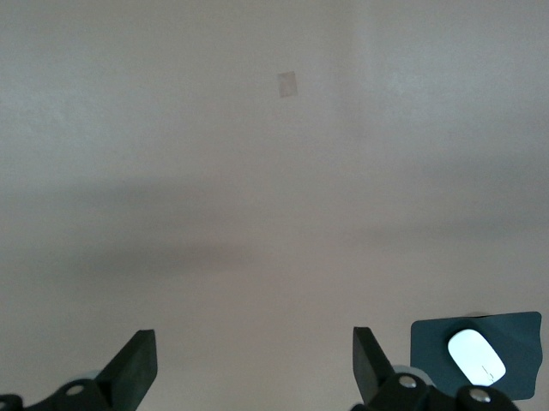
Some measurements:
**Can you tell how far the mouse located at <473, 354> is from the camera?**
0.503 metres.

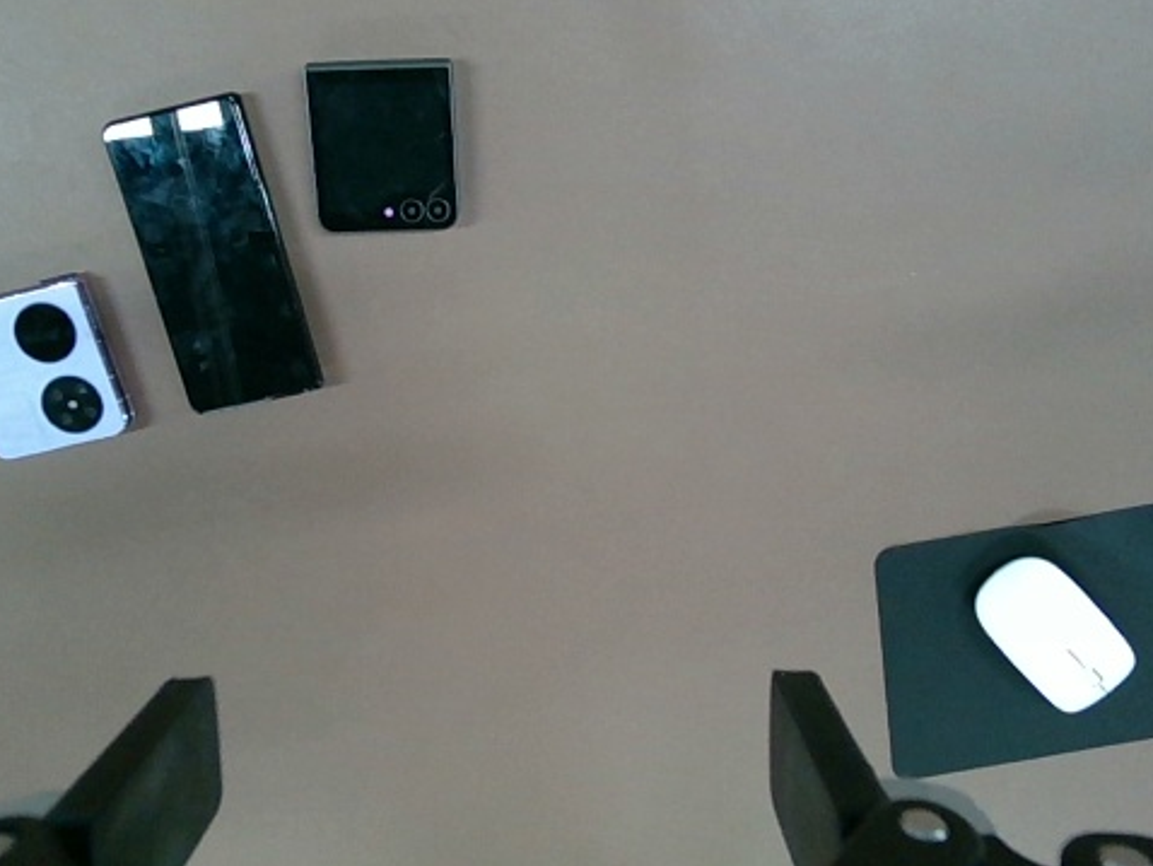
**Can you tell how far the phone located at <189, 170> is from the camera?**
0.469 metres.

